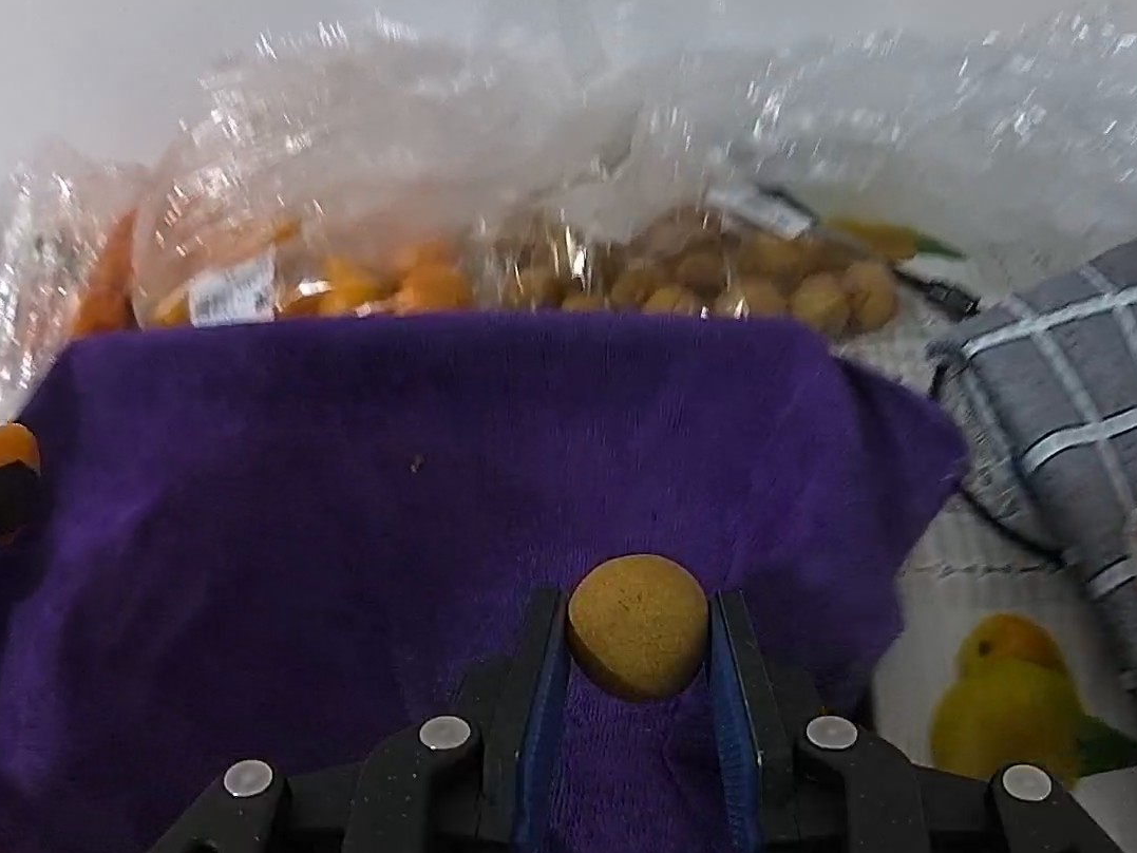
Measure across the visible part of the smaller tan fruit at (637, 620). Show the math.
Physical span ≈ 2.6 cm
Opposite edges: (637, 554), (637, 701)
Apparent span = 701 - 554 = 147 px
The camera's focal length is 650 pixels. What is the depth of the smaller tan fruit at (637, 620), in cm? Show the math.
Depth = focal length × physical span / apparent span = 650 × 2.6 / 147 = 11.5 cm
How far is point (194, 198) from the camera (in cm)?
22.9
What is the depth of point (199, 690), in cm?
15.2
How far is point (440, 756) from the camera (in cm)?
7.1
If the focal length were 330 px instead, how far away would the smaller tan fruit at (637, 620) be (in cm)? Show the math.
Depth = focal length × physical span / apparent span = 330 × 2.6 / 147 = 5.8 cm
